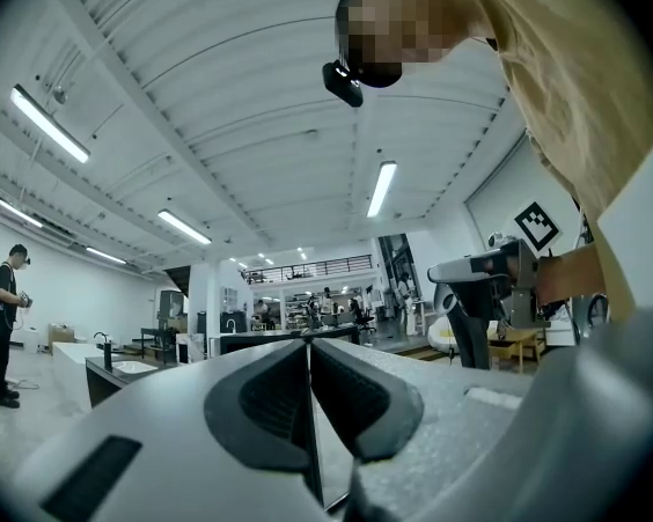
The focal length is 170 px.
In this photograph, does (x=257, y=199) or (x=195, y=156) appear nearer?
(x=195, y=156)

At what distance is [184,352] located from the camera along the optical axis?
10.181 ft

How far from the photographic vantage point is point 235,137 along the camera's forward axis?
1501 mm

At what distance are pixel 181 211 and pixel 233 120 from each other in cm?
208.9

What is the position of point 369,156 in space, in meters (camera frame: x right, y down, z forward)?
(0.596, -1.363, 2.058)

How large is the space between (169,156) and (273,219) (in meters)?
2.10

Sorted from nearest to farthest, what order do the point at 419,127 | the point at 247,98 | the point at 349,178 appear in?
the point at 247,98 < the point at 419,127 < the point at 349,178

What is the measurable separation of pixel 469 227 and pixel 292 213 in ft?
11.37

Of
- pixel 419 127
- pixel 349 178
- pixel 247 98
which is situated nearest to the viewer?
pixel 247 98

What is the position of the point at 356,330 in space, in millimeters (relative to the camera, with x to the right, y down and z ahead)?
(163, 377, 919)

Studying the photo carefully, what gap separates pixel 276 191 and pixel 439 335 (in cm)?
399.1

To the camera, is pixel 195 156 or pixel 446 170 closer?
pixel 195 156

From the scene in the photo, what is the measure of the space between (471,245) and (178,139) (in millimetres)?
4841

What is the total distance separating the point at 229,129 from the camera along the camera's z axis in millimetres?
1388

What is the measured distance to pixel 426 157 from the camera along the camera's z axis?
224.9 centimetres

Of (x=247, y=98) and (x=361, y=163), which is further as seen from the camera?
(x=361, y=163)

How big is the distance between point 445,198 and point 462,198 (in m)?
0.45

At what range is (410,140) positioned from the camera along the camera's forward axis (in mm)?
1935

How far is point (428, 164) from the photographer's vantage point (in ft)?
7.85

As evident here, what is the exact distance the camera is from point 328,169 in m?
2.28

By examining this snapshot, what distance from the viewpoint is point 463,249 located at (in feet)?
10.28

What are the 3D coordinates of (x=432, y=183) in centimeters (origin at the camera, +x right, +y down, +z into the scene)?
(201.6, -141.7, 286.5)

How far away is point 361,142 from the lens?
71.21 inches
